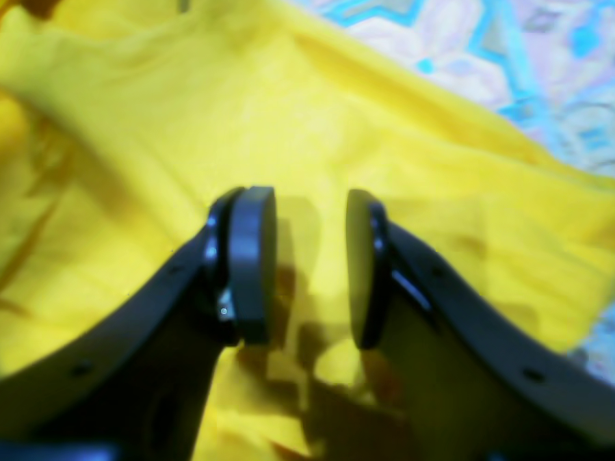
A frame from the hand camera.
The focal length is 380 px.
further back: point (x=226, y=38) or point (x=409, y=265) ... point (x=226, y=38)
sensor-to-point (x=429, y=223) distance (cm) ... 14.1
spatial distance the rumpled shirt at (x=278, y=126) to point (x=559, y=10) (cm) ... 14.7
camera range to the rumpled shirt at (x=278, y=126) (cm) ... 14.7
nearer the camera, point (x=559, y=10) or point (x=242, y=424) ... point (x=242, y=424)
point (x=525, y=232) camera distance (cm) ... 13.9
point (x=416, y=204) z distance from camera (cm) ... 14.3
